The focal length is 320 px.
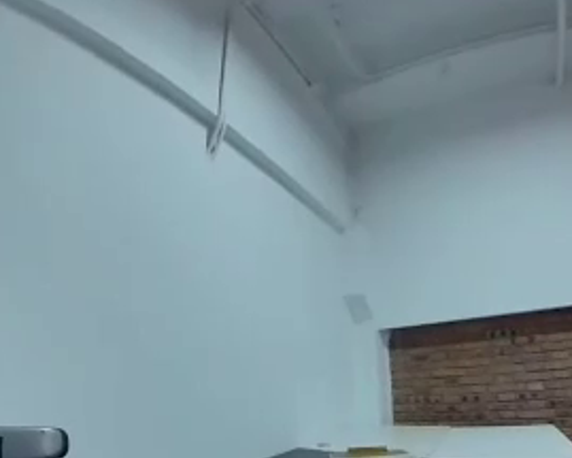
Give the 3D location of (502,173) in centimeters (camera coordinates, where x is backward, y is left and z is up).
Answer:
(-190.7, -137.0, 42.9)

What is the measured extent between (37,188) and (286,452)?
127.2cm

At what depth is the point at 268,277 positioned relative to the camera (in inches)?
55.09

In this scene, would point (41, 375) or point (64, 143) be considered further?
point (64, 143)

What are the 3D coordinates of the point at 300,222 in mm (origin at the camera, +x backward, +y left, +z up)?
(-1792, -81, 37)

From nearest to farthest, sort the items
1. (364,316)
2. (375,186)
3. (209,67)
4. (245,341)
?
(245,341), (209,67), (364,316), (375,186)

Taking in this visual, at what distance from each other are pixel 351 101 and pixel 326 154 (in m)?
0.529

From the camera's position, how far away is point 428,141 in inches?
90.59

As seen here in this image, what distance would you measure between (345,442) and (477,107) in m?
2.377

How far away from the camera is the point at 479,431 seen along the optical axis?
1257 mm

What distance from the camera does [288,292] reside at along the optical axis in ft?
4.908

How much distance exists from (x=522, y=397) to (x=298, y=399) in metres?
1.351

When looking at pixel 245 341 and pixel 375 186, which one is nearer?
pixel 245 341

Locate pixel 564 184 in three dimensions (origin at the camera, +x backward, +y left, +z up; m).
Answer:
(-1.661, -1.670, 0.390)

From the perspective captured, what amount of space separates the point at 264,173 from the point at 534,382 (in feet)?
6.239

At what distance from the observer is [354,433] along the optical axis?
4.733ft

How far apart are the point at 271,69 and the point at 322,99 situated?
588 millimetres

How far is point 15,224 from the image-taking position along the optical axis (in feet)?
2.136

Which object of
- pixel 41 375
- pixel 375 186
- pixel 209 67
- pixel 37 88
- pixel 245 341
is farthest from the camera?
pixel 375 186

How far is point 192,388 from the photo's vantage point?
889mm

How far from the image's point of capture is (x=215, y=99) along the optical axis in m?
1.375

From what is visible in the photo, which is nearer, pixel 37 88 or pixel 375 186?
pixel 37 88

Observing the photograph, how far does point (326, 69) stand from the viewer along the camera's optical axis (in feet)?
7.506
